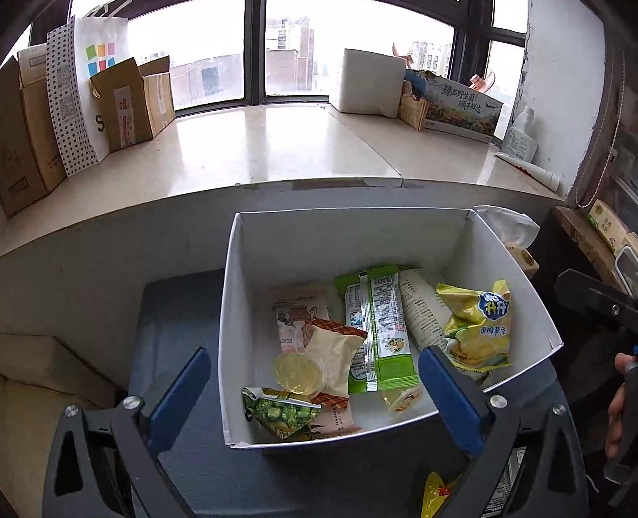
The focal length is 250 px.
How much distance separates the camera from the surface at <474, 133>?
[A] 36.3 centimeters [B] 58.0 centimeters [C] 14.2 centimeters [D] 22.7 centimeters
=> B
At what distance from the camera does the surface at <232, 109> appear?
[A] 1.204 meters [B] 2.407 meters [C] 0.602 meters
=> C
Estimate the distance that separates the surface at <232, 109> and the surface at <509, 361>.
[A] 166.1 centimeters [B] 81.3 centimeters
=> B
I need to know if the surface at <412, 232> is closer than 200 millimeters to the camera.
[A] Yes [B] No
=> B
